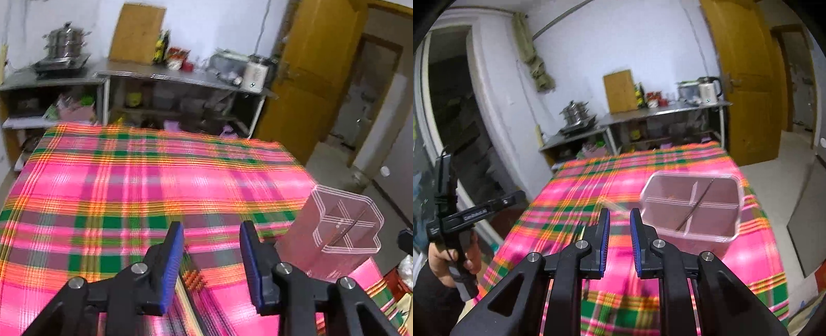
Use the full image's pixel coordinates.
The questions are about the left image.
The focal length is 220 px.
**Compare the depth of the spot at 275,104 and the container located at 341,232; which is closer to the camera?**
container located at 341,232

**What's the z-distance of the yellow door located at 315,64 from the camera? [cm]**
140.4

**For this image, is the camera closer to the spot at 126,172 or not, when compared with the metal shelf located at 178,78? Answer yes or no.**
Yes.

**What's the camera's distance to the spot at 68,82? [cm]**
88.3

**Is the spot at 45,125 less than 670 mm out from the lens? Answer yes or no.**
No.

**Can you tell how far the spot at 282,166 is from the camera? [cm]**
61.1

